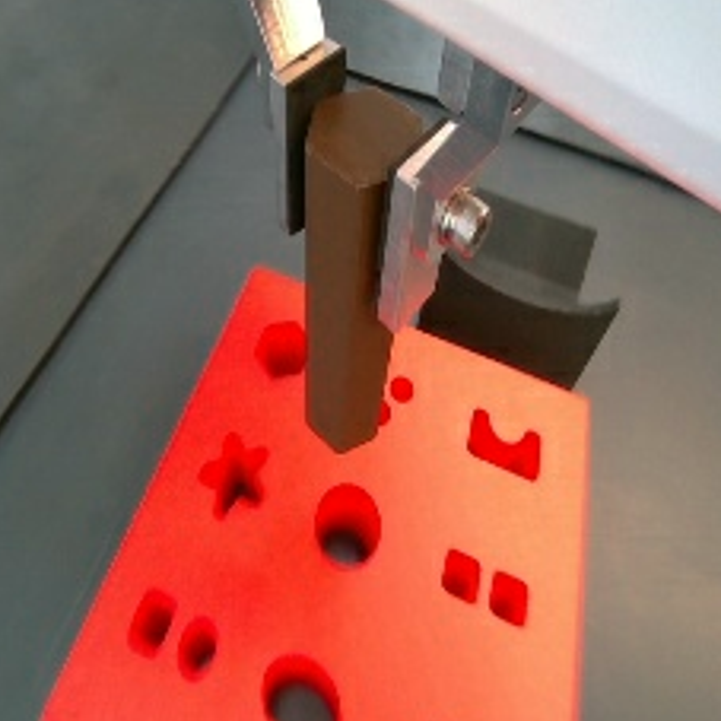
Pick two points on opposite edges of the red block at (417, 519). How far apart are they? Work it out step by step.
Real span ~ 24.5 cm
Edge pixels: (139, 509), (587, 526)
Apparent span = sqrt((587 - 139)**2 + (526 - 509)**2) = 448 px
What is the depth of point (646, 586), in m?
0.308
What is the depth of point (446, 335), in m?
0.385
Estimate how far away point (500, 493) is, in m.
0.280
